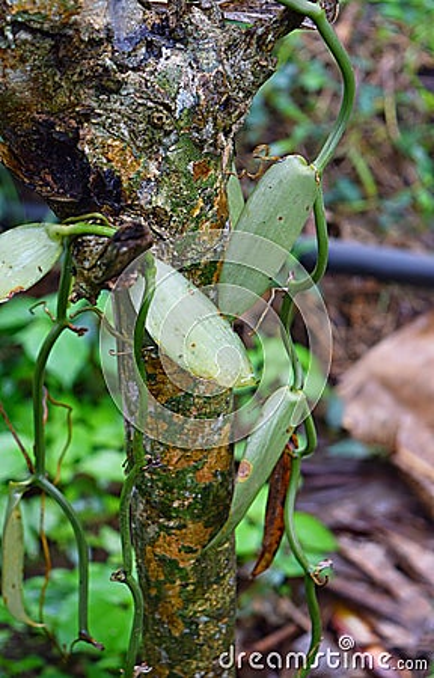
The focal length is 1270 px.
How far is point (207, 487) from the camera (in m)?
1.082
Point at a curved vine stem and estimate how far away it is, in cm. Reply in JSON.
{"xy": [41, 443], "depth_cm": 105.6}
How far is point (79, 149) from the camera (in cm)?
95.9
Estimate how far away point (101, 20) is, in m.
0.924
